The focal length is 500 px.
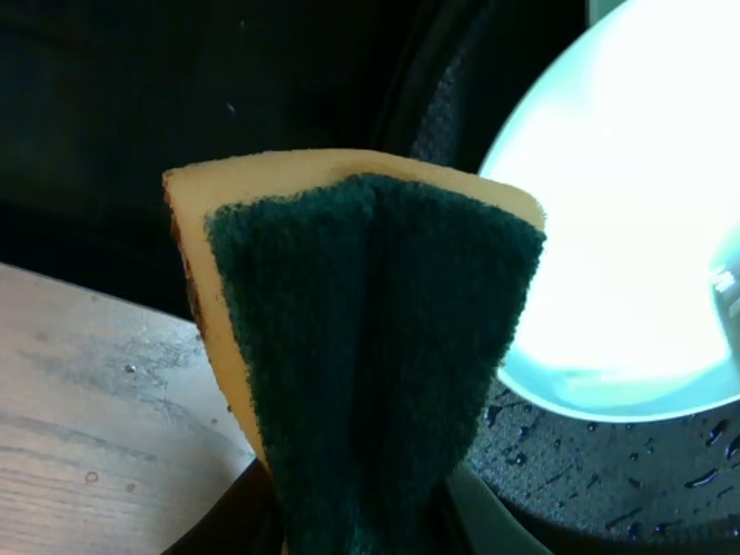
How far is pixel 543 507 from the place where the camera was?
267 mm

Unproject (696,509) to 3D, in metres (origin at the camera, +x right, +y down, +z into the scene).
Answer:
(0.179, 0.128, 0.276)

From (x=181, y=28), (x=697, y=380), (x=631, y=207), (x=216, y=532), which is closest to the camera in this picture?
(x=216, y=532)

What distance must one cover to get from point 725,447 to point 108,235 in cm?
31.7

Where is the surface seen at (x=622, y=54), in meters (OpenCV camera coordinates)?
(0.091, -0.081, 0.183)

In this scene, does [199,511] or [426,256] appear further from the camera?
[199,511]

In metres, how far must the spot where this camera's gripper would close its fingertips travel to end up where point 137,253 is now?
0.15

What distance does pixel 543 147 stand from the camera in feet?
0.64

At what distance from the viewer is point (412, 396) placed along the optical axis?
0.06 meters

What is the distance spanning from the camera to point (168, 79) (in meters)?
0.19

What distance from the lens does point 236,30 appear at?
7.19 inches

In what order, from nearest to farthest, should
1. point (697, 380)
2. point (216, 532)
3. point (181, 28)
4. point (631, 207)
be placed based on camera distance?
point (216, 532) → point (181, 28) → point (631, 207) → point (697, 380)

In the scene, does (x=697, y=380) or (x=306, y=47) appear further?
(x=697, y=380)

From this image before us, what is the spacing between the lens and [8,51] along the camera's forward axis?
178mm

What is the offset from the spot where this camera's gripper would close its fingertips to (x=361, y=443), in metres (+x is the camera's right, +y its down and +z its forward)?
(0.002, -0.011, -0.027)

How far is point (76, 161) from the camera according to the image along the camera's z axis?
0.19 metres

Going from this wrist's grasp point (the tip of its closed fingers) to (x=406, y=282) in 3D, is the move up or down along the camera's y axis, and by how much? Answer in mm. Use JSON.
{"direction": "up", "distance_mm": 33}

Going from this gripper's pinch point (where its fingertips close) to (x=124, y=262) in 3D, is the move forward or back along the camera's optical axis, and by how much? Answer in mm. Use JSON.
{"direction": "forward", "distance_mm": 108}

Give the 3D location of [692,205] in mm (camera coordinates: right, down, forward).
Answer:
(132, -29, 207)

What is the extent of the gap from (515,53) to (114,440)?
0.24 meters

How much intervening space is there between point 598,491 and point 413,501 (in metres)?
0.24

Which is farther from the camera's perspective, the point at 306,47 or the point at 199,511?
the point at 199,511

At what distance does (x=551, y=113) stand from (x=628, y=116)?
0.03 meters

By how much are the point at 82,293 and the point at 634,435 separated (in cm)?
27.0

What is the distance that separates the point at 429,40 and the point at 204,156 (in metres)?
0.10

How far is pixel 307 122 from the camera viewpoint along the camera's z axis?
0.639 ft

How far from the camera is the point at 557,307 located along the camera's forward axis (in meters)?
0.22
